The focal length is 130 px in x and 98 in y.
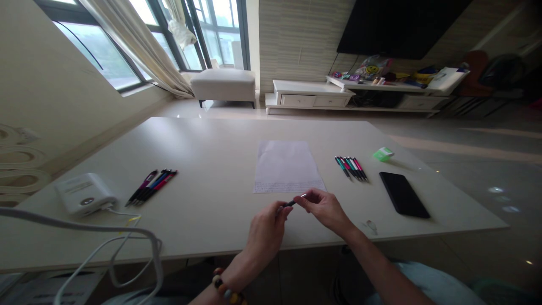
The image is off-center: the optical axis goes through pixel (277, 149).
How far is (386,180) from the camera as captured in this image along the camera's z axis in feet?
1.427

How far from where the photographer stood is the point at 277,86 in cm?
147.2

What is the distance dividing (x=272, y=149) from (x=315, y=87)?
5.062 ft

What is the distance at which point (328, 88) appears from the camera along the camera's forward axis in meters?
1.598

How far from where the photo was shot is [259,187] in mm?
391

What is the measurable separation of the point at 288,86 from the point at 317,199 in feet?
5.342

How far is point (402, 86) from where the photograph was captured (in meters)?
1.472

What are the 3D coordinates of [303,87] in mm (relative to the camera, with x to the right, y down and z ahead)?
(294, -943, 1533)

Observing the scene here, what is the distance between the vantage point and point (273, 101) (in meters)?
1.611

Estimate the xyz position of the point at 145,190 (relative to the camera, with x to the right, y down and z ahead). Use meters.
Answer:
(-0.354, 0.143, 0.357)

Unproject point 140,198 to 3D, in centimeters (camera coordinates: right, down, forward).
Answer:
(-35.0, 16.3, 34.1)

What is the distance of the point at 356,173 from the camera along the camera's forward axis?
0.455 m

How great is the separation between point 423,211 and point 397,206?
2.55 inches

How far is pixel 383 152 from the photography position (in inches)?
19.74

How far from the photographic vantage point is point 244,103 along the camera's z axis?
1732mm

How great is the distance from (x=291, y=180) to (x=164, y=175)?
1.239 feet
